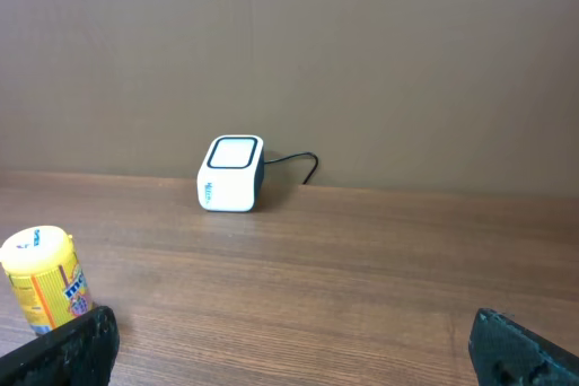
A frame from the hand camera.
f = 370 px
In the pointing direction, the distance still to close between the jaws and the tin can is 0.190 m.
Lining my fingers up with the tin can takes a sideways move of 0.227 m left.
